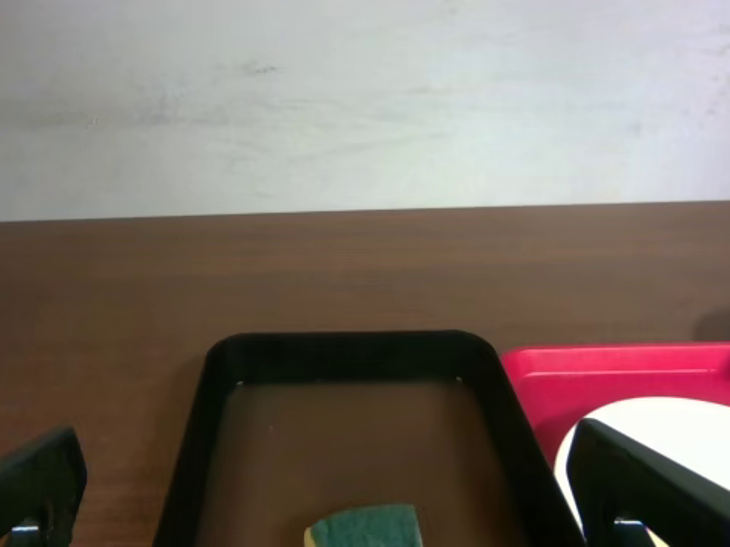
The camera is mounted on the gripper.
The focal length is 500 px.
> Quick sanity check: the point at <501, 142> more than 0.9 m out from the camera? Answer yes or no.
no
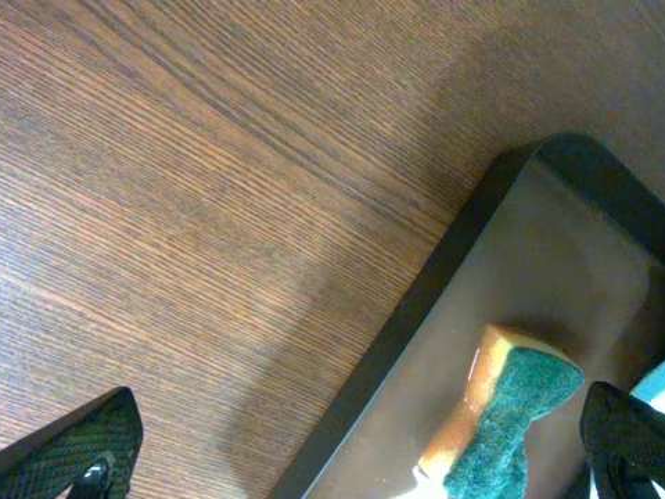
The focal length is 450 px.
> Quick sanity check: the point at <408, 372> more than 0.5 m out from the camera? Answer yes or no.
no
